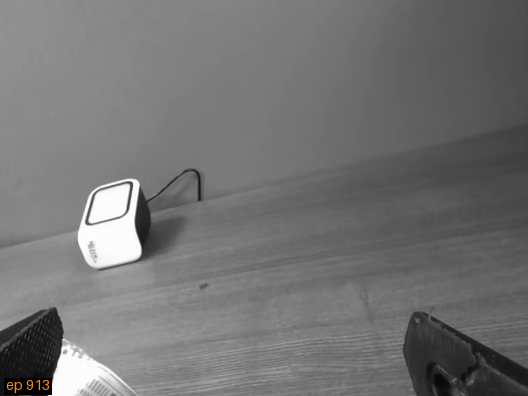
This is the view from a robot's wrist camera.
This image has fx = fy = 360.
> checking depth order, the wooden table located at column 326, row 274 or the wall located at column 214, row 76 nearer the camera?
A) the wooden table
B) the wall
A
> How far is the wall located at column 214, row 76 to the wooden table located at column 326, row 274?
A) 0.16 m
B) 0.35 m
B
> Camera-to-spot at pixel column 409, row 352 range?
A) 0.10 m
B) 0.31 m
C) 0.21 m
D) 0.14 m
A
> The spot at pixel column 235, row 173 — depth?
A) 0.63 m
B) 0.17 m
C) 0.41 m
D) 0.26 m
A
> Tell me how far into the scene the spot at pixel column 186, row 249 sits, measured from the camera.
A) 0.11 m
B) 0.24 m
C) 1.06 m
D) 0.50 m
D
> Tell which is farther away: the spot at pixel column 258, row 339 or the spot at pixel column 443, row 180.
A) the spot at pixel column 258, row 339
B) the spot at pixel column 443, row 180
B
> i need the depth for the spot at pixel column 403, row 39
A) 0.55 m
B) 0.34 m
A
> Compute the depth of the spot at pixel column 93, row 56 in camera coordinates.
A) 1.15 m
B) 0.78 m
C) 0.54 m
C
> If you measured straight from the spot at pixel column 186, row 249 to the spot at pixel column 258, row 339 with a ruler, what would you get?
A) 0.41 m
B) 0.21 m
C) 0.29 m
B
